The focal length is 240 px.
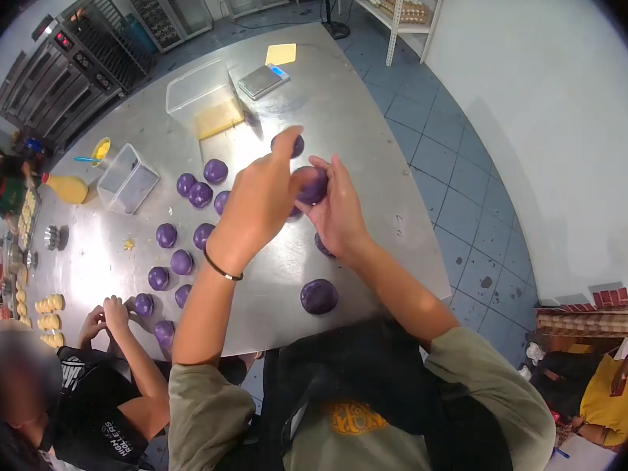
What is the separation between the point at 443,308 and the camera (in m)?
0.310

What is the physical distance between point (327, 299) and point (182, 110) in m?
0.687

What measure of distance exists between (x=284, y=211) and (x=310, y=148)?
34.4cm

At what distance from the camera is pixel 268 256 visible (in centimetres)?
51.2

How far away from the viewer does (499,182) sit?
1.426 metres

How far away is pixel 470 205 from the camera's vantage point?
1.412 m

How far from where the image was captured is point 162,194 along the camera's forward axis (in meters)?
0.554

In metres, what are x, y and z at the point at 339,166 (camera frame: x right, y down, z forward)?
(0.031, -0.084, 0.286)

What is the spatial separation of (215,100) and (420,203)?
0.618m

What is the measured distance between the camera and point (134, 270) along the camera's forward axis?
0.518 meters

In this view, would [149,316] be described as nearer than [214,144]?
Yes

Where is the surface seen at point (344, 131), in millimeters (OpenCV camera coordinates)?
(73, -248, 534)

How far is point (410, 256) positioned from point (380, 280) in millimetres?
221

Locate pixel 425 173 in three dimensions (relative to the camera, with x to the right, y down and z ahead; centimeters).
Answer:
(75.1, -42.5, 147.7)

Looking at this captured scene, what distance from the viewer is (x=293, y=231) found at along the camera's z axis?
51.0 cm

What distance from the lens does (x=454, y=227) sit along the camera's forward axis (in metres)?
1.380

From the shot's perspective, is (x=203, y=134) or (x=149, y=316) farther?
(x=203, y=134)

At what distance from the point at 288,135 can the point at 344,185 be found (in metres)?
0.087

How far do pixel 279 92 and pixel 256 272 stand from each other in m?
0.479

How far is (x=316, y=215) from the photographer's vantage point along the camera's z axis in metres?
0.330
